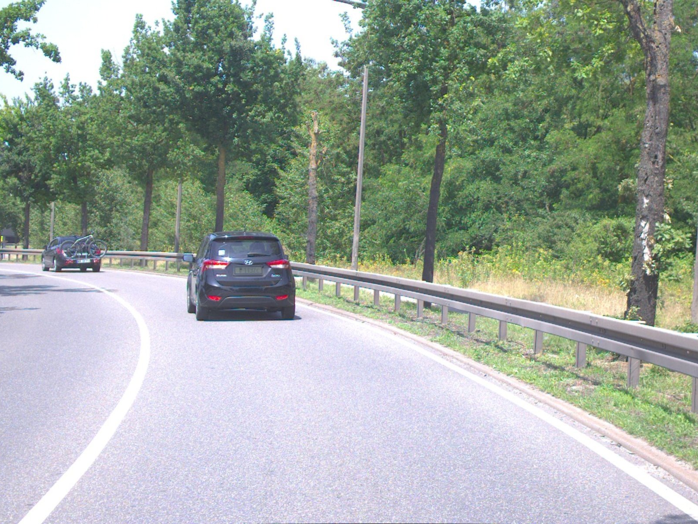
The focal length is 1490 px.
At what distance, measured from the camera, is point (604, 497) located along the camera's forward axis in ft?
29.2

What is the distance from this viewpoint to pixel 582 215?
2029 inches

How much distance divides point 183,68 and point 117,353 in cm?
3278

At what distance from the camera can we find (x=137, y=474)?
9.97m

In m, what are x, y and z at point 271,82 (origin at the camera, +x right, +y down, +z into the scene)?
(-2.61, -5.97, 50.09)

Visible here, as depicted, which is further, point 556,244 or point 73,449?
point 556,244

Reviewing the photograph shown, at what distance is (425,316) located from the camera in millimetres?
26739

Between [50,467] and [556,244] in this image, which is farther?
[556,244]

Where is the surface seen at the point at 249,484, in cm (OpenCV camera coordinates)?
(-63, 140, 946)

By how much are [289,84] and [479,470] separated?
138ft

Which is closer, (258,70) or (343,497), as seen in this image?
(343,497)

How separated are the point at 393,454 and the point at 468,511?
7.28 ft

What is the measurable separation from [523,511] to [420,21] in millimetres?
20034

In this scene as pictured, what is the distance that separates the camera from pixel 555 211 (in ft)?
179

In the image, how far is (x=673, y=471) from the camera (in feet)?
31.5

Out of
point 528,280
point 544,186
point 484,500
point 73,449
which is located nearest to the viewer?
point 484,500

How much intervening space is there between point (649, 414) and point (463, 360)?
6.23 m

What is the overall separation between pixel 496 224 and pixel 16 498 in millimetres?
49503

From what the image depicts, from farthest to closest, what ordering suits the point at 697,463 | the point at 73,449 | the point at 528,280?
the point at 528,280 → the point at 73,449 → the point at 697,463

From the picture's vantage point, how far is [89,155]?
76296mm

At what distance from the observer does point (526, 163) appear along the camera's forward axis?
57161 mm

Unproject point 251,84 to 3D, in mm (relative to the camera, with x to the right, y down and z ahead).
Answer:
(-3266, -5885, 49805)

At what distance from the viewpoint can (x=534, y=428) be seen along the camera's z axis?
39.9 feet
